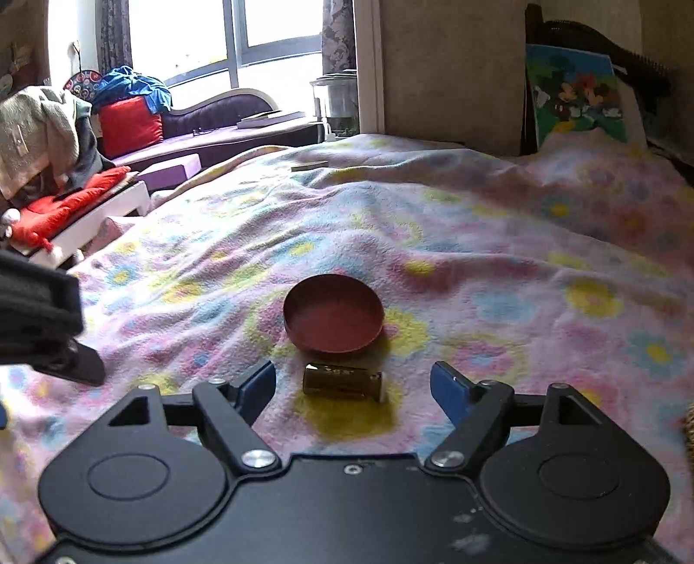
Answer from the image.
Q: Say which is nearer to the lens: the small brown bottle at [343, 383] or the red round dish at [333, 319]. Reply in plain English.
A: That's the small brown bottle.
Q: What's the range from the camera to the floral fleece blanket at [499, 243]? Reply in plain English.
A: I'd estimate 321 mm.
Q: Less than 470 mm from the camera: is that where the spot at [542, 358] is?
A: Yes.
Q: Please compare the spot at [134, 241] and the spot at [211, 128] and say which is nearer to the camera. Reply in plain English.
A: I'd say the spot at [134, 241].
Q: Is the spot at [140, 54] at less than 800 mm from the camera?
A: No.
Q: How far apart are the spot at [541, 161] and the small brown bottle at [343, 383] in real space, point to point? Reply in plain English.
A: Around 542 mm, point to point.
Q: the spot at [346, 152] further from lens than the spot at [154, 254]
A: Yes.
